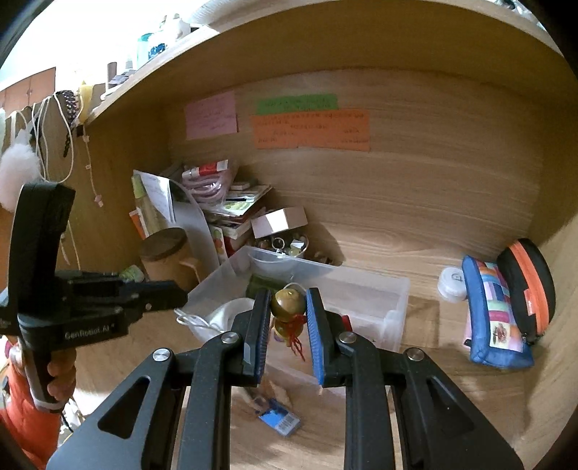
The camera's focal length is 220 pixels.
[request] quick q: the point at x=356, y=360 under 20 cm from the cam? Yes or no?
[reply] yes
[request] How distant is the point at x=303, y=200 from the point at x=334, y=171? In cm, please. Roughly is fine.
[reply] 8 cm
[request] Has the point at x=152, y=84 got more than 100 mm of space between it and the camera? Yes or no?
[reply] yes
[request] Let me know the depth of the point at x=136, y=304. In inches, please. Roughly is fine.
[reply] 5 in
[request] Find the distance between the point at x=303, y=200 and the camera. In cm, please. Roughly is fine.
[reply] 40 cm
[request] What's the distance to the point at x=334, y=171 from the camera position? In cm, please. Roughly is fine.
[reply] 34 cm
